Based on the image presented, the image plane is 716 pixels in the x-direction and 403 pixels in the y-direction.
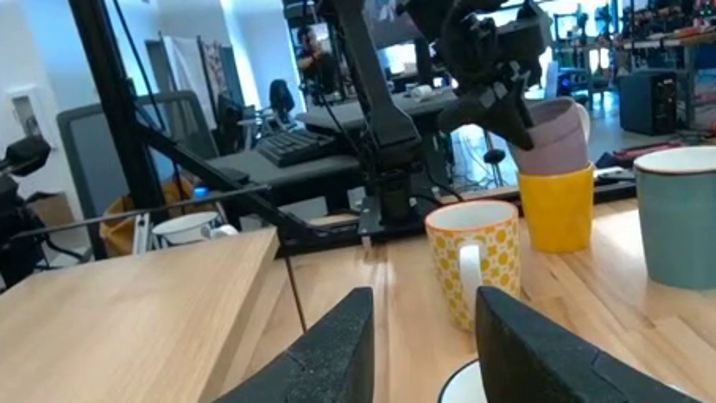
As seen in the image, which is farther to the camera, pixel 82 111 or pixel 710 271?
pixel 82 111

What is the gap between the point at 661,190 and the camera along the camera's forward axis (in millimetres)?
449

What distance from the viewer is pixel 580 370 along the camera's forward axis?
0.07 m

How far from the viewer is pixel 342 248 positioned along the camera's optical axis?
76.8 cm

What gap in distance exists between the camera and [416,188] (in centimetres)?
82.9

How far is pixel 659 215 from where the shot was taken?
1.509 ft

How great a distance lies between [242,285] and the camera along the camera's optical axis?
29.5cm

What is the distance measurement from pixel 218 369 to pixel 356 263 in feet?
1.58

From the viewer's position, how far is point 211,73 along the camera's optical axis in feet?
16.42

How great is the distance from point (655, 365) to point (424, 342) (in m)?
0.19

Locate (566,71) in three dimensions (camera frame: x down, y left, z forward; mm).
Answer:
(-1288, -2077, 5047)

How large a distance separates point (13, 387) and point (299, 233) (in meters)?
0.56

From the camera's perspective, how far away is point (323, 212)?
1.04 meters

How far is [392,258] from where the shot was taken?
0.69 metres

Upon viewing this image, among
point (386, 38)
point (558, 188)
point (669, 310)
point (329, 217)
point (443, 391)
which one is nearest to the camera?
point (443, 391)

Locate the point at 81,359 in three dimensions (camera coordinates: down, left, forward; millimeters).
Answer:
(76, 132, 247)

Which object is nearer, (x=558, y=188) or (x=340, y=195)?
(x=558, y=188)

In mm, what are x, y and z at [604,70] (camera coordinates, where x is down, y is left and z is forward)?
(-1289, -2424, 4962)

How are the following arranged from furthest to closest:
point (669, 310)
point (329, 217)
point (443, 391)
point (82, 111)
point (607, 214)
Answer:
point (82, 111)
point (329, 217)
point (607, 214)
point (669, 310)
point (443, 391)

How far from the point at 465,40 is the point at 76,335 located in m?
0.43

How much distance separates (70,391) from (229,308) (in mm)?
78

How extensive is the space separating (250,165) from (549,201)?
2.725ft

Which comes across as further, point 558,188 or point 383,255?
point 383,255
